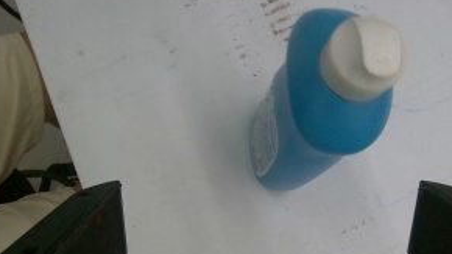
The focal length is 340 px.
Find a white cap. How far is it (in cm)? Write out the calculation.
Pixel: (362, 56)
Edge pixels: (329, 41), (399, 76)
Apparent size = √((399 - 329)² + (76 - 41)²) = 78 px
Actual size ≈ 3.0 cm
Distance from the camera = focal length × actual size / apparent size = 340 × 3.0 / 78 = 13.1 cm
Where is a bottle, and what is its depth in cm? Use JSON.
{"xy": [321, 117], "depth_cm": 15.4}
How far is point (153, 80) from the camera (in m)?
0.320
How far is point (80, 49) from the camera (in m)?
0.319
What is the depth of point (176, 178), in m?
0.307
